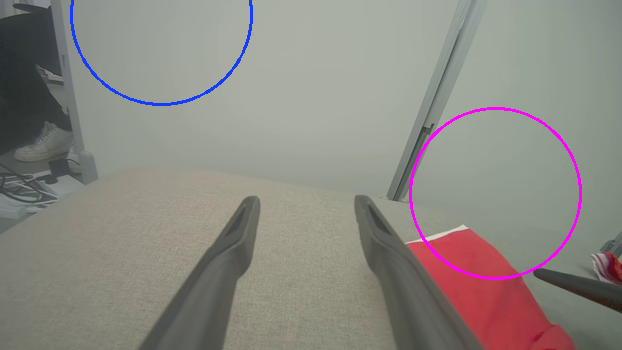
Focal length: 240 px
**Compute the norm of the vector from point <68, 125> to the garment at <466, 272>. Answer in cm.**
168.1cm

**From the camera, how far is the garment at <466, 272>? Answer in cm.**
24.3cm

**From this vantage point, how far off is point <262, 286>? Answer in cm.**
23.5cm

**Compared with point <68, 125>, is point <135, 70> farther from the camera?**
no

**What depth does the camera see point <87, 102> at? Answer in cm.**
62.0cm

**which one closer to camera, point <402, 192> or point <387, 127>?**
point <387, 127>

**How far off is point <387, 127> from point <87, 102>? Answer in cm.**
83.9cm

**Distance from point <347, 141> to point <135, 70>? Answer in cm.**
59.3cm

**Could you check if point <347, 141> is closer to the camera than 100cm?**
yes

